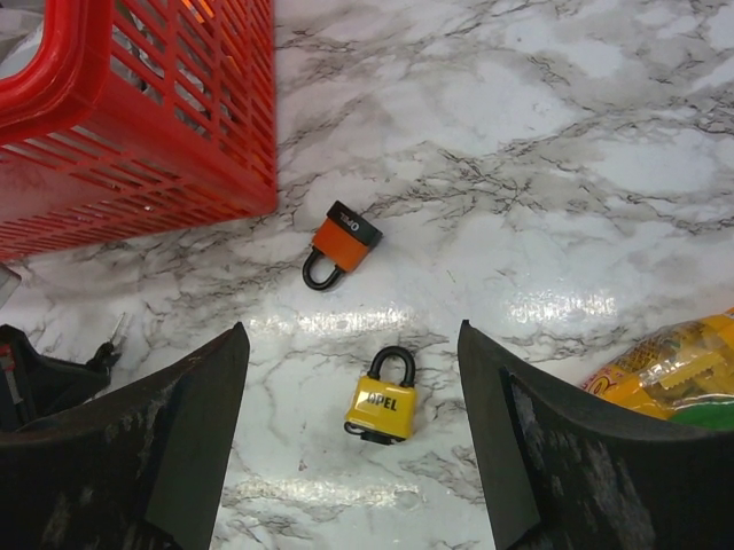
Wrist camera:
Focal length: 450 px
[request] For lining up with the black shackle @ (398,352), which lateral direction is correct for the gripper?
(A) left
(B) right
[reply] (B)
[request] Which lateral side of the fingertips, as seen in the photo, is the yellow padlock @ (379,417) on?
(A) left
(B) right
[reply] (B)
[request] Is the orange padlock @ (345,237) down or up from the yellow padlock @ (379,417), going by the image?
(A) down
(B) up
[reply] (B)
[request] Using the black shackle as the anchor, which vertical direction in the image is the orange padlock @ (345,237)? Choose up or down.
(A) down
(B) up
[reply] (B)
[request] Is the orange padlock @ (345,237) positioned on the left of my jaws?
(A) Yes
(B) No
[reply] (A)
